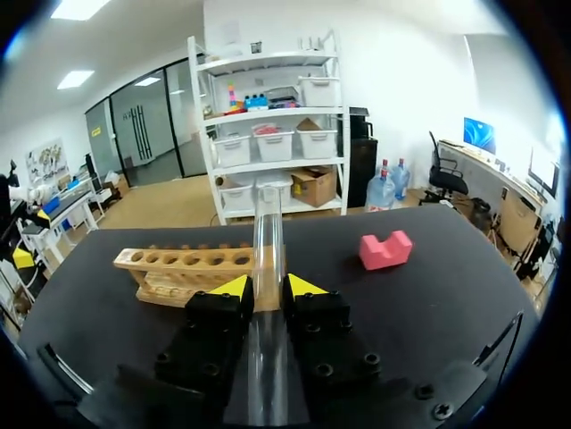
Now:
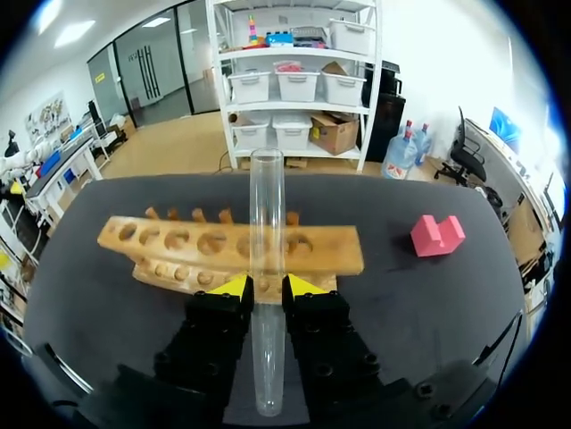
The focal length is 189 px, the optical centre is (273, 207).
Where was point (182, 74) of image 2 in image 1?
[172, 136]
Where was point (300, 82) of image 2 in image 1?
[277, 143]
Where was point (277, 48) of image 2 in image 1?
[254, 112]
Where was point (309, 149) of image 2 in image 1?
[292, 205]
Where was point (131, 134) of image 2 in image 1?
[125, 193]
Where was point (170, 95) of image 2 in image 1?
[162, 156]
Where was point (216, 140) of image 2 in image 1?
[205, 203]
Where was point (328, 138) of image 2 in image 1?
[309, 193]
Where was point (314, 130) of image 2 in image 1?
[295, 187]
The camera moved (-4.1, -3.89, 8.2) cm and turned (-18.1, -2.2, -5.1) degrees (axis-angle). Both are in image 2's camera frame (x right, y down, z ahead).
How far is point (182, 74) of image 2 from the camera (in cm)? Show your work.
Match in image 1: (172, 136)
Lens distortion: too large to triangulate
Depth ≈ 238.1 cm
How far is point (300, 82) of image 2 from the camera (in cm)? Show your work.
Match in image 1: (277, 143)
Lens distortion: too large to triangulate
Depth ≈ 106.6 cm
